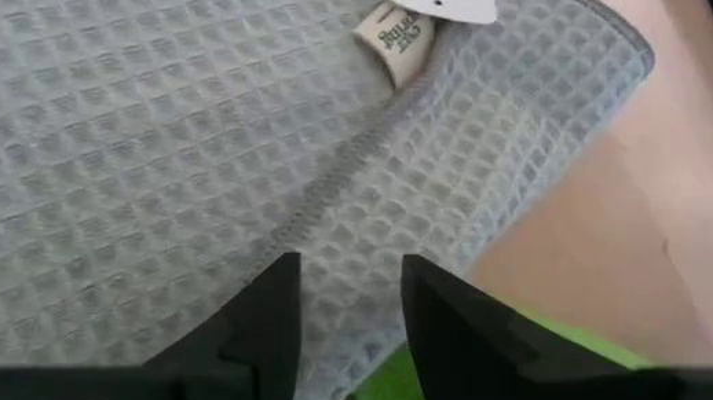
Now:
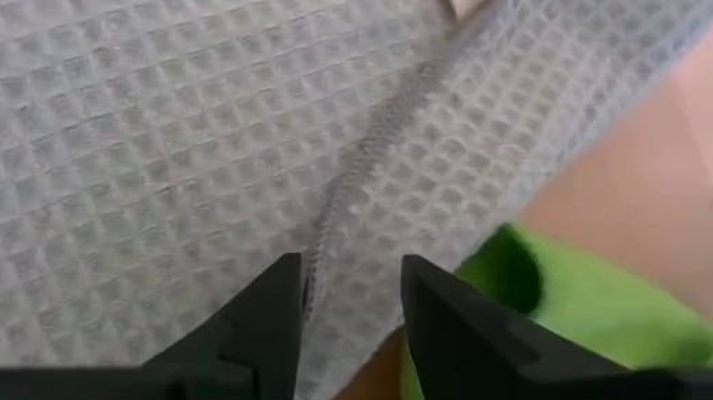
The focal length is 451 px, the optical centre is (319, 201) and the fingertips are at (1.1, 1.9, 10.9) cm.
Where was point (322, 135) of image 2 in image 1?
[257, 217]
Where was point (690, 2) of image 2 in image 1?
[614, 66]
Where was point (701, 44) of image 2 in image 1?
[627, 105]
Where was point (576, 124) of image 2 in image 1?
[515, 186]
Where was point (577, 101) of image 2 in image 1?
[515, 162]
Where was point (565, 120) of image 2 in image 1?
[504, 182]
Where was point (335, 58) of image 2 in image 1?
[265, 138]
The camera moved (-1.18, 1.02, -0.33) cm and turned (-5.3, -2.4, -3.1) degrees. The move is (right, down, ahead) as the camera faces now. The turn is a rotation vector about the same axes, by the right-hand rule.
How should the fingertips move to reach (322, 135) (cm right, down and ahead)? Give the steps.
Same point in image 1: (257, 217)
Lens distortion: small
With the camera's turn undone = (257, 217) rotated by (5.3, 2.4, 3.1) degrees = (276, 172)
Shift in x = 276 - 322 = -46 px
Pixels from centre = 276 - 319 = -43 px
Depth = (focal length × move right - pixels from centre × move ahead) / shift = (451 × (-1.18) - (-43) × (-0.33)) / (-46) = (-532.18 - 14.19) / (-46) = -546.37 / (-46) = 11.9 cm
Right of the camera = (x - centre x) × depth / focal length = (322 - 319) × 11.9 / 451 = 0.1 cm
Down from the camera = (y - centre y) × depth / focal length = (135 - 201) × 11.9 / 451 = -1.7 cm
From the fingertips = (right, down, depth) - fingertips = (0.1, -1.7, 11.9) - (1.1, 1.9, 10.9) = (-1.0, -3.6, 1.0) cm
Between the fingers? no
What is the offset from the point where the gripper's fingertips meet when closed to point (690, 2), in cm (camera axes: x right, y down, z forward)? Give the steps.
Same point in image 1: (614, 66)
Lens distortion: small
With the camera's turn undone = (614, 66) rotated by (5.3, 2.4, 3.1) degrees = (660, 32)
Shift in x = 660 - 690 = -30 px
Pixels from centre = 660 - 319 = 341 px
Depth = (focal length × move right - pixels from centre × move ahead) / shift = (451 × (-1.18) - 341 × (-0.33)) / (-30) = (-532.18 - (-112.53)) / (-30) = -419.65 / (-30) = 14.0 cm
Right of the camera ≈ 11.7 cm
Down from the camera ≈ -6.3 cm
From the fingertips = (right, down, depth) - fingertips = (11.7, -6.3, 14.0) - (1.1, 1.9, 10.9) = (10.6, -8.2, 3.1) cm
Between the fingers? no
